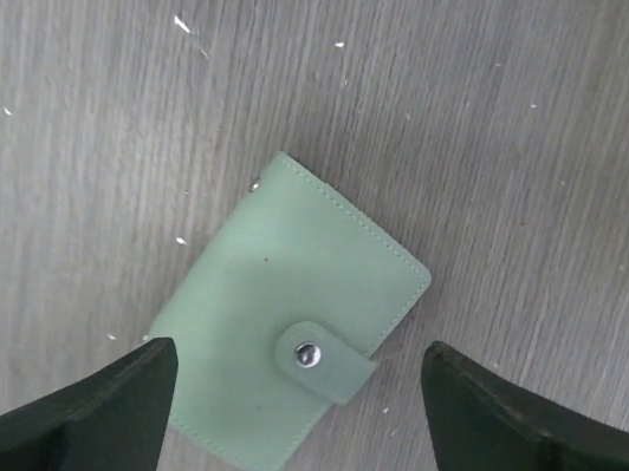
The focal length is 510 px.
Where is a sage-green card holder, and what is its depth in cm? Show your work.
Pixel: (298, 292)
Opposite edges: (195, 439), (360, 213)
Size in pixels = √((360 - 195)² + (439 - 213)²) = 280 px
Real size ≈ 10.6 cm
Distance = focal length × real size / size in pixels = 510 × 10.6 / 280 = 19.3 cm
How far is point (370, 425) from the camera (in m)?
0.223
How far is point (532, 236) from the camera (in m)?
0.208
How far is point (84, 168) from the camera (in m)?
0.193
